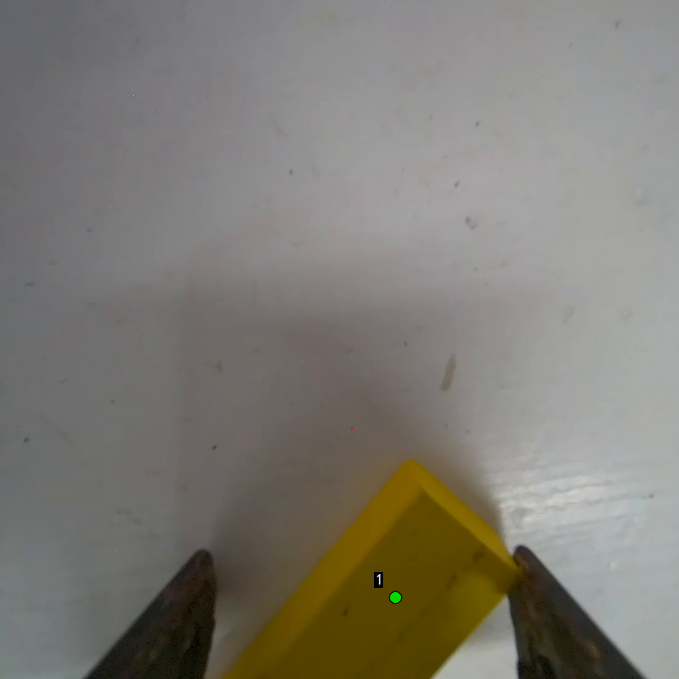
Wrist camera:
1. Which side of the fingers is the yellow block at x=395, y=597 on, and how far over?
0.7 cm to the right
